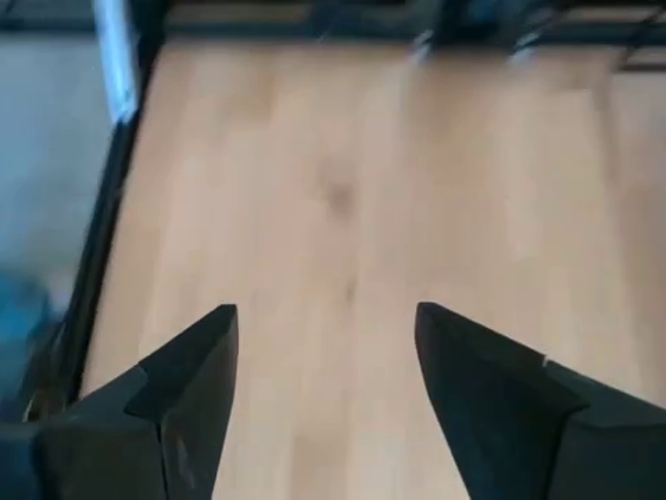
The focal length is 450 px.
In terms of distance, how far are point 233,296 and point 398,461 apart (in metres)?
0.197

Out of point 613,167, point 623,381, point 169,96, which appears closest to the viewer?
point 623,381

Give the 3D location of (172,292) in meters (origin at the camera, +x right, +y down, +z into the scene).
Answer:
(-0.152, 0.040, 0.409)

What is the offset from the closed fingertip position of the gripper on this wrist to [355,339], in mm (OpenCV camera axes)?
(19, 61, 284)

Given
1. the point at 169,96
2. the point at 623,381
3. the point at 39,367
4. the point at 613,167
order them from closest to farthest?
the point at 39,367 < the point at 623,381 < the point at 613,167 < the point at 169,96

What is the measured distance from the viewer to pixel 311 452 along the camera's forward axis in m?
0.362

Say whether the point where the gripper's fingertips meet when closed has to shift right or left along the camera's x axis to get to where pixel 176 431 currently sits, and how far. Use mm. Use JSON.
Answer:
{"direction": "left", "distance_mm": 22}

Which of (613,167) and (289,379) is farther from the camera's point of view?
(613,167)

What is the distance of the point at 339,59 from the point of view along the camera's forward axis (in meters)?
0.501

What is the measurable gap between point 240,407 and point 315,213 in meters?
0.191

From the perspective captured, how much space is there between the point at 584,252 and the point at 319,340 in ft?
0.830

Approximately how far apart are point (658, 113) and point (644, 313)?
0.212 meters

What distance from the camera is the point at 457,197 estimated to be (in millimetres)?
442

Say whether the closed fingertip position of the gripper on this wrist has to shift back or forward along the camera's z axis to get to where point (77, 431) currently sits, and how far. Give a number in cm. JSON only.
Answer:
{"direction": "back", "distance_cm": 7.3}

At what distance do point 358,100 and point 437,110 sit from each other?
0.274ft

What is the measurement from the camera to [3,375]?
36.9 centimetres

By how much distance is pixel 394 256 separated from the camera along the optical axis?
0.421 meters

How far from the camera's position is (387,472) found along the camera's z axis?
1.173ft

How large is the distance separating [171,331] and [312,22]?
0.365m

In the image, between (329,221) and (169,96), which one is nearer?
(329,221)

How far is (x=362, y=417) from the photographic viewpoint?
0.372 meters

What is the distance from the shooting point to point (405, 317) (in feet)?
1.315

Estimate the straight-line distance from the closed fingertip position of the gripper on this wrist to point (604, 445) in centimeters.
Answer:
6.3

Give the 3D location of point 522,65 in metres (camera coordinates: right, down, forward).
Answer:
(0.203, -0.199, 0.495)

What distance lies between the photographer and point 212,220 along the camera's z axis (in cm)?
43.4

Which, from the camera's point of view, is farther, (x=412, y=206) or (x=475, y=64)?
(x=475, y=64)

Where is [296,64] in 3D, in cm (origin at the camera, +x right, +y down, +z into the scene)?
(-4.2, -21.0, 49.9)
